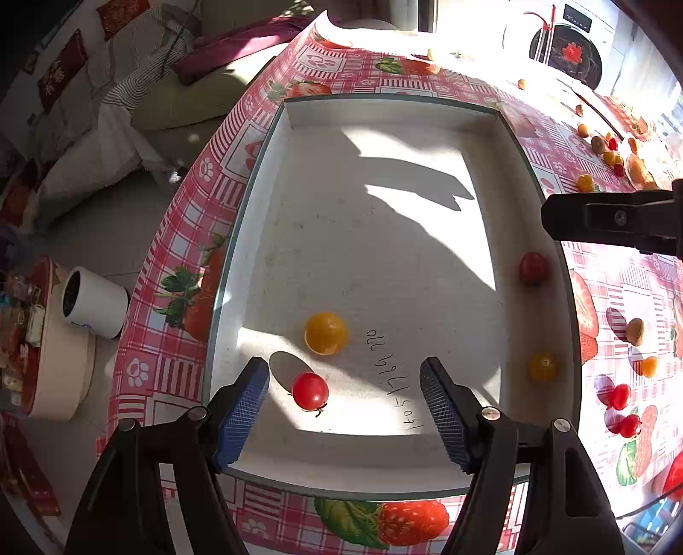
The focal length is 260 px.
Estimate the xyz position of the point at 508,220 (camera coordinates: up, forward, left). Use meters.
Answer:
(0.056, 0.171, -0.127)

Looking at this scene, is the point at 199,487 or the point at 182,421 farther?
the point at 182,421

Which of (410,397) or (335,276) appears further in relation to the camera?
(335,276)

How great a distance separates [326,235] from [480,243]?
10.9cm

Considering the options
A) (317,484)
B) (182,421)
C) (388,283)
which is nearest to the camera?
(182,421)

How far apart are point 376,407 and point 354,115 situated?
0.244 metres

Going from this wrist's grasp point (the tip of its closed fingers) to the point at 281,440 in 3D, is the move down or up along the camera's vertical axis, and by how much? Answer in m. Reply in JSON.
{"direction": "down", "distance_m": 0.053}

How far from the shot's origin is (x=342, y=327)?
0.463 feet

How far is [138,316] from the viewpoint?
121 mm

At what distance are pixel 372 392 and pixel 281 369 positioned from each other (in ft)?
0.181

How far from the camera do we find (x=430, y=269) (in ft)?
0.533

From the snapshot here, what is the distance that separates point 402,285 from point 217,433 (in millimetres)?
130

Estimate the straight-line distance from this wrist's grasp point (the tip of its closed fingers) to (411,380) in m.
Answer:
0.043

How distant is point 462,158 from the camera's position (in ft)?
0.641

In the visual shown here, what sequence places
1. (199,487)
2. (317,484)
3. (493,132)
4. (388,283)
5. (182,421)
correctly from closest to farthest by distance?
1. (199,487)
2. (182,421)
3. (317,484)
4. (388,283)
5. (493,132)

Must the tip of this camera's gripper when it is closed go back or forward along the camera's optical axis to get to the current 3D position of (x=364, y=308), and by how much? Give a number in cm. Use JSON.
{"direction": "forward", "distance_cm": 2.7}

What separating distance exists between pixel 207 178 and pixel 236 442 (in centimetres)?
18.1

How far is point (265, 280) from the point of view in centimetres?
17.1

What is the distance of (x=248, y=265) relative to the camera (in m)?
0.168

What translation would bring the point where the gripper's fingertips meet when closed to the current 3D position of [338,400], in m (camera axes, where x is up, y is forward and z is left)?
(-0.027, 0.010, 0.003)

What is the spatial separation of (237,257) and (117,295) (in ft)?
3.449

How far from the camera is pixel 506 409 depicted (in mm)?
128

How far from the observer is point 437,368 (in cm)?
9.9

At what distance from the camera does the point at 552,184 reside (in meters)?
0.185

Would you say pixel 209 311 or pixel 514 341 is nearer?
pixel 514 341

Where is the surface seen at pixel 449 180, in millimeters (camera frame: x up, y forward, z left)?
(90, 187, -85)

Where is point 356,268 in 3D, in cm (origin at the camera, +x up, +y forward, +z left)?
(1.5, 16.7, -0.8)
